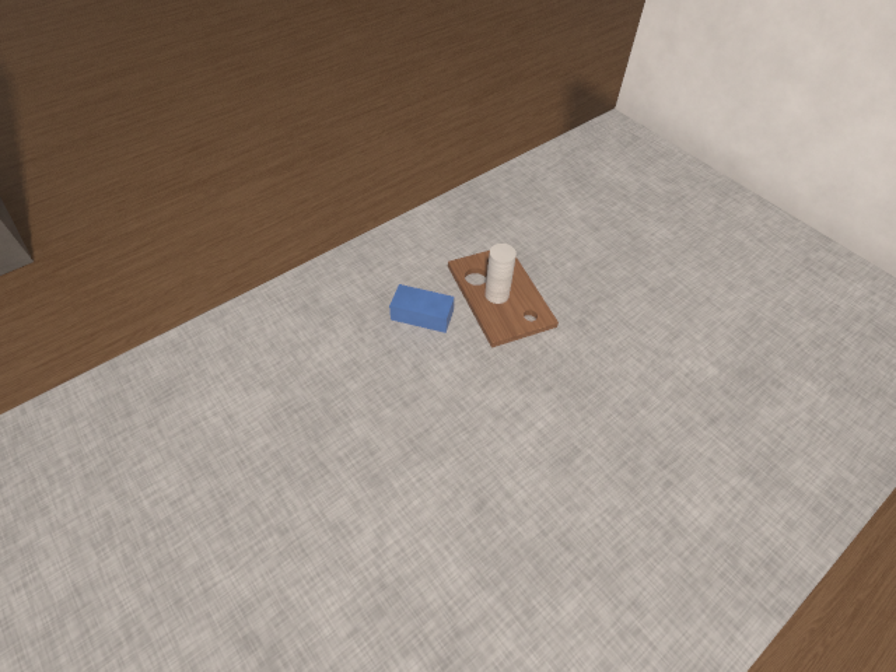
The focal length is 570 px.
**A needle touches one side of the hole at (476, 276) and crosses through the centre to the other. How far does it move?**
roughly 27 mm

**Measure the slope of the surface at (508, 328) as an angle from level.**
roughly 1 deg

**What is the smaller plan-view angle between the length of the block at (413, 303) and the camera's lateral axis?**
roughly 16 deg

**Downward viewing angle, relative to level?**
roughly 53 deg

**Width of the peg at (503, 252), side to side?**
roughly 28 mm

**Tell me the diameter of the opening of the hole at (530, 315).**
roughly 16 mm

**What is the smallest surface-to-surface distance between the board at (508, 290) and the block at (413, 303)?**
roughly 19 mm

